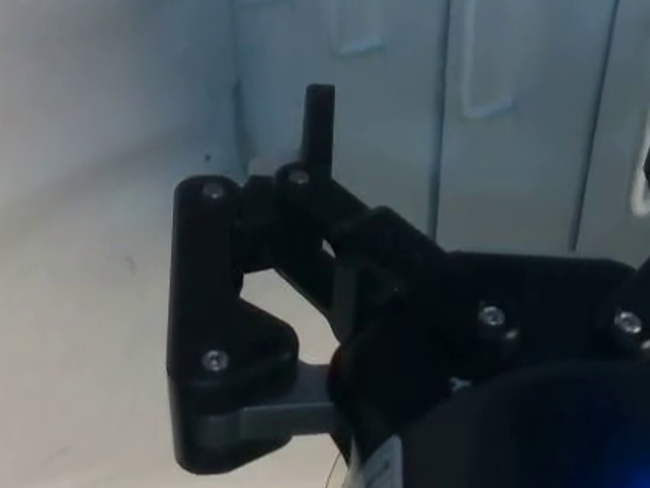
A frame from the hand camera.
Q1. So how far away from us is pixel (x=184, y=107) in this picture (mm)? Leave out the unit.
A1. 525

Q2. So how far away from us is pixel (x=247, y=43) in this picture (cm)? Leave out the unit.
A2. 51.1

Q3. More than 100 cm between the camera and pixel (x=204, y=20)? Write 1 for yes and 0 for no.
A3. 0

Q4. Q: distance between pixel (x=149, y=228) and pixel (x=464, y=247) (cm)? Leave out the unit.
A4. 22.0

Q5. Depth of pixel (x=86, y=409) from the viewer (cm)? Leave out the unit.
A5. 58.6

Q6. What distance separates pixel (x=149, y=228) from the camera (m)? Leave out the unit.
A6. 0.548

